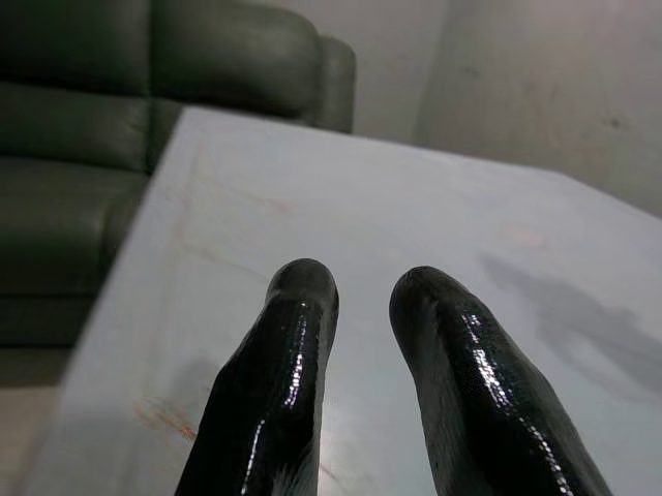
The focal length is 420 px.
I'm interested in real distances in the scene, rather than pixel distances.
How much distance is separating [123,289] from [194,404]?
0.314 ft

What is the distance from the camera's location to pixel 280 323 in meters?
0.07

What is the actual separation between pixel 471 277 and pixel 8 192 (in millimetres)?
989

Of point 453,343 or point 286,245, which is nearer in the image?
point 453,343

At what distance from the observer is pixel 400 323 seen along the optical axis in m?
0.10

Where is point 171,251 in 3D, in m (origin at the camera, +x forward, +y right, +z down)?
(0.285, -0.112, 0.003)

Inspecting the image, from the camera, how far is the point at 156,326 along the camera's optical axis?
218 mm

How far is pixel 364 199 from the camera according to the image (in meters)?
0.46

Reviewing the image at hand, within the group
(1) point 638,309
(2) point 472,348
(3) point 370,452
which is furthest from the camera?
(1) point 638,309

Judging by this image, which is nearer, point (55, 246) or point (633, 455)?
point (633, 455)

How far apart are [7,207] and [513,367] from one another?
3.421ft

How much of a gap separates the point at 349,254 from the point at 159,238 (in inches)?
5.61

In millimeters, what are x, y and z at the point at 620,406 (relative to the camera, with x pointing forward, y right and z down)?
(236, 162, 91)

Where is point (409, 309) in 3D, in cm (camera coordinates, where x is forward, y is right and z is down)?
(9.2, 1.6, 1.4)

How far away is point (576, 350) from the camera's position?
0.914 ft

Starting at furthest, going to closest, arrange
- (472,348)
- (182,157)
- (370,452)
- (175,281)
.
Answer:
1. (182,157)
2. (175,281)
3. (370,452)
4. (472,348)

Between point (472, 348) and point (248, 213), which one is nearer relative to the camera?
point (472, 348)

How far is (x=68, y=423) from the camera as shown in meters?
0.16

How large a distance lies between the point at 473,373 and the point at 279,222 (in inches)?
12.27

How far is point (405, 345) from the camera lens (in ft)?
0.31

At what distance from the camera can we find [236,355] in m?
0.07

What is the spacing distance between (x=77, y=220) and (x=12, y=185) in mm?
224

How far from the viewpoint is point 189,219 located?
1.092 ft
